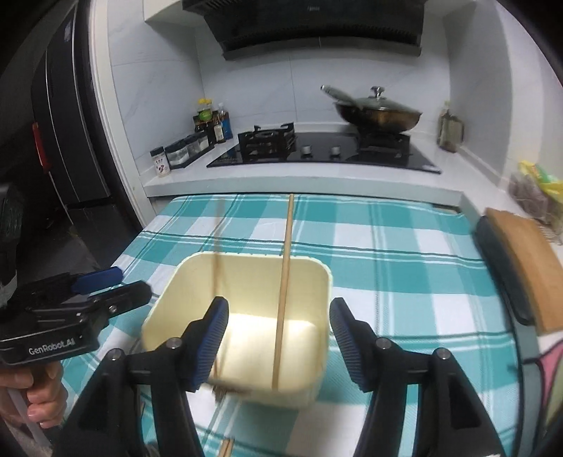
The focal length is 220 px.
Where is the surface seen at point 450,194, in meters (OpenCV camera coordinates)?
(0.449, -0.128, 0.421)

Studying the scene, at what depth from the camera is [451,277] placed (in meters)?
0.291

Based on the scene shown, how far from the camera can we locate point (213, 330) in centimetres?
10.0

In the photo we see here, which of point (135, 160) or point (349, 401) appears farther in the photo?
point (135, 160)

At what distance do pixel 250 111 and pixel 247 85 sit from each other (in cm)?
14.8

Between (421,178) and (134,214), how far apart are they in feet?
3.170

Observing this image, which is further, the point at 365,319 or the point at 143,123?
the point at 143,123

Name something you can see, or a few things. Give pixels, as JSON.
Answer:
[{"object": "cutting board", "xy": [524, 267]}]

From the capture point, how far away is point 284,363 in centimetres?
24.4

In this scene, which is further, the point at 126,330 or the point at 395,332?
the point at 126,330

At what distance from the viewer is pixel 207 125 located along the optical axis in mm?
905

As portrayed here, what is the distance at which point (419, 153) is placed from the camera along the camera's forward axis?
0.600 m

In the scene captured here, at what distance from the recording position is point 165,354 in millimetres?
72

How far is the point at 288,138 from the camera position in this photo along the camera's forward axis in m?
0.742

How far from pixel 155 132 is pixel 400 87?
1.090 metres

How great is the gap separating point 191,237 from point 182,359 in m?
0.439

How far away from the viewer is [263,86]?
2.815ft

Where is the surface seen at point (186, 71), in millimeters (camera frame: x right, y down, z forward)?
(-449, -842, 735)
